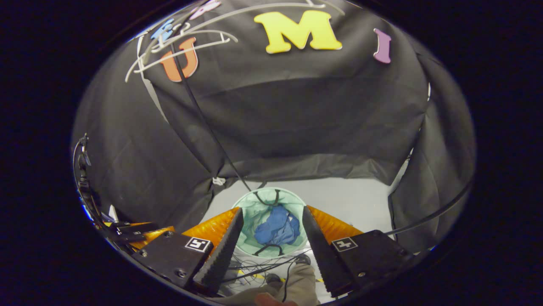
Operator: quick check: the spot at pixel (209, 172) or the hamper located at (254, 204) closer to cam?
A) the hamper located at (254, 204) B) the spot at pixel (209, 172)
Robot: A) the hamper located at (254, 204)
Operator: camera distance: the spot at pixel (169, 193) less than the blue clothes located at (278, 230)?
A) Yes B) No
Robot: B) No
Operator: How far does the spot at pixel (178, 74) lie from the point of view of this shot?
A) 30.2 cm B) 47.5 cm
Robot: B) 47.5 cm
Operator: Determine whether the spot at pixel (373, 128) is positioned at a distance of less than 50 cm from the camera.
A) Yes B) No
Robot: B) No
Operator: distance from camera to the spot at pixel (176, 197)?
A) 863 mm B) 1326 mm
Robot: A) 863 mm
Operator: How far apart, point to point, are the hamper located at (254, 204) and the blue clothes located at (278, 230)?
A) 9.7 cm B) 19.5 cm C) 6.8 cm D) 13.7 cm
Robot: B) 19.5 cm
